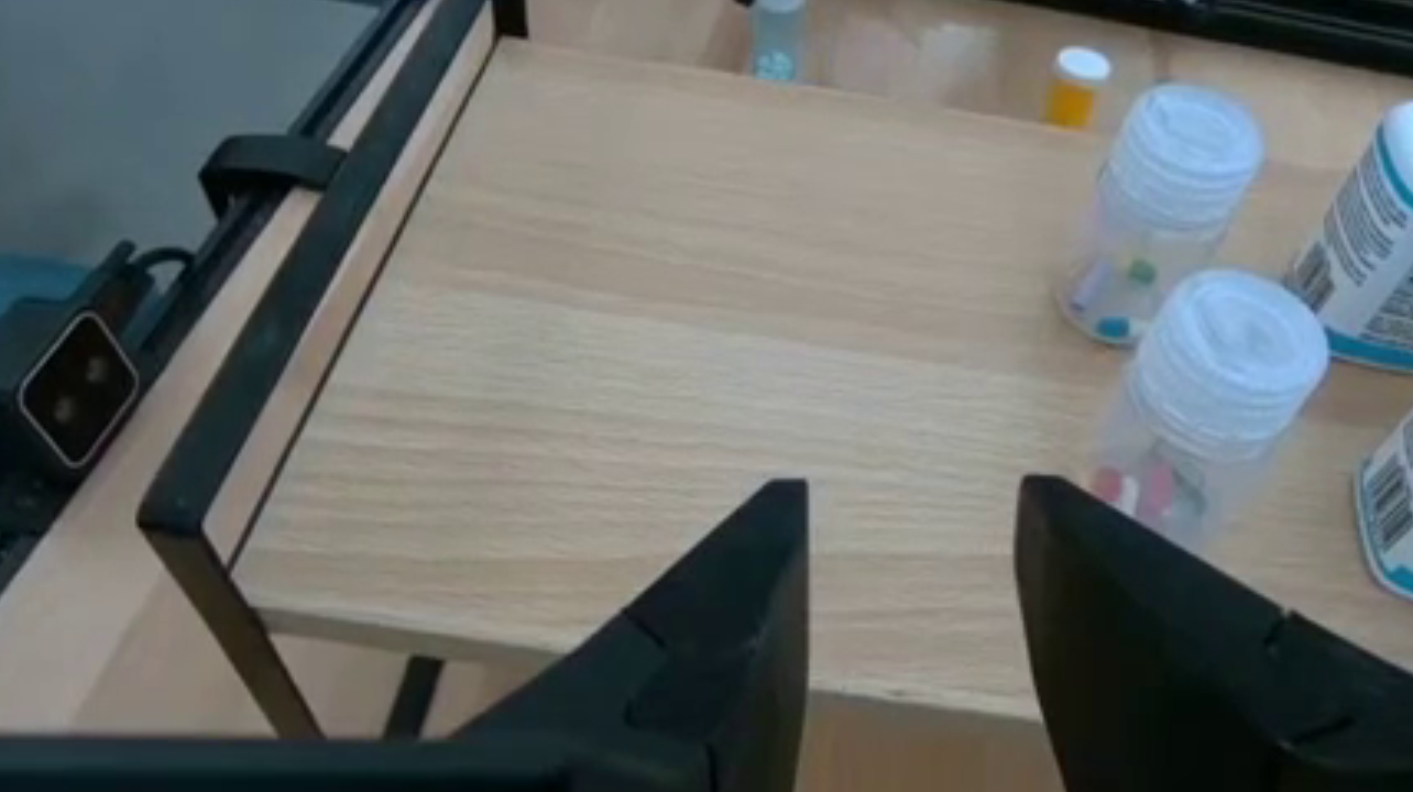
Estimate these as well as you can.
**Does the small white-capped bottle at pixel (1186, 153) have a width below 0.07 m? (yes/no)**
Yes.

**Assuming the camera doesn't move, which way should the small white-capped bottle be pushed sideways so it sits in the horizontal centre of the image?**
left

